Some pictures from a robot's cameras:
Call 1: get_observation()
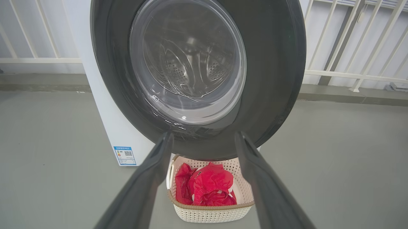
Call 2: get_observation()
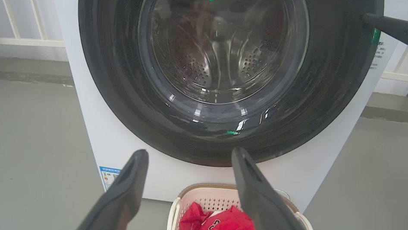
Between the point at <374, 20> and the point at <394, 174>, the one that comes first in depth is the point at <374, 20>.
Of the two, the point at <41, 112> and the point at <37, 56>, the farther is the point at <37, 56>.
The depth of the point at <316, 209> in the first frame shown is 59.8 cm.
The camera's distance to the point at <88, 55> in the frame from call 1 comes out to 39.1 cm.
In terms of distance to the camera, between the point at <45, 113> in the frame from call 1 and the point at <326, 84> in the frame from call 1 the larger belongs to the point at <326, 84> in the frame from call 1.
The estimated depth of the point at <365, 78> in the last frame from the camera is 38.4 cm.
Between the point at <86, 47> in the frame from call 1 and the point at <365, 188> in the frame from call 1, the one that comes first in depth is the point at <86, 47> in the frame from call 1.
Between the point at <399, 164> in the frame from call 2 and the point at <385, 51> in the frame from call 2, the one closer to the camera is the point at <385, 51> in the frame from call 2.
